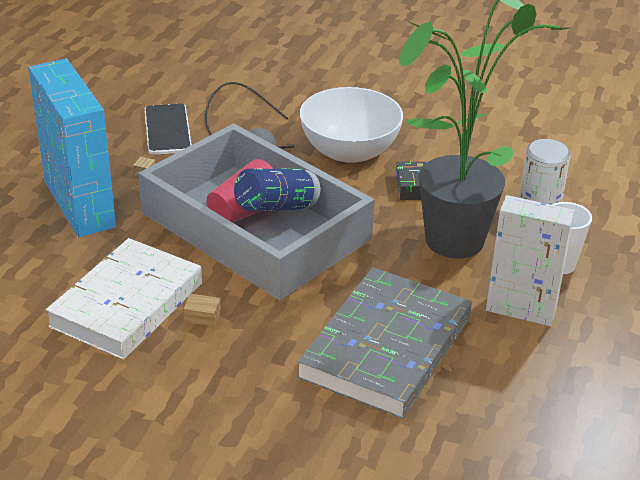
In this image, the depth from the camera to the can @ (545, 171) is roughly one hundred seventy-seven centimetres.
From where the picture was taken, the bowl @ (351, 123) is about two hundred two centimetres away.
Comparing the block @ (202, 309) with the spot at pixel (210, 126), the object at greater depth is the spot at pixel (210, 126).
